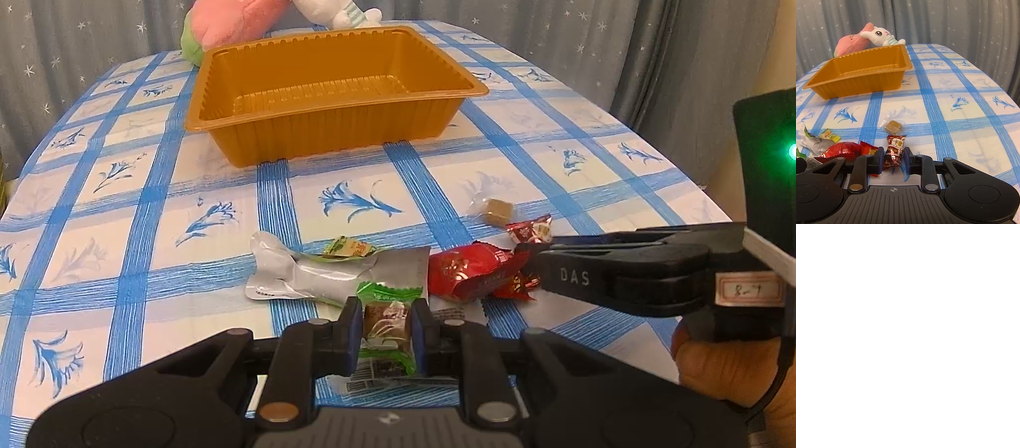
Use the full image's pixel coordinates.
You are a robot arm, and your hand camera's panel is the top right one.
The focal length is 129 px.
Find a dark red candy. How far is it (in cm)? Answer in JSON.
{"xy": [894, 151], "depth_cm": 13.6}
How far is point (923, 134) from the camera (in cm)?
19.1
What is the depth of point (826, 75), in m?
0.348
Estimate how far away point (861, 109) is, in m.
0.258
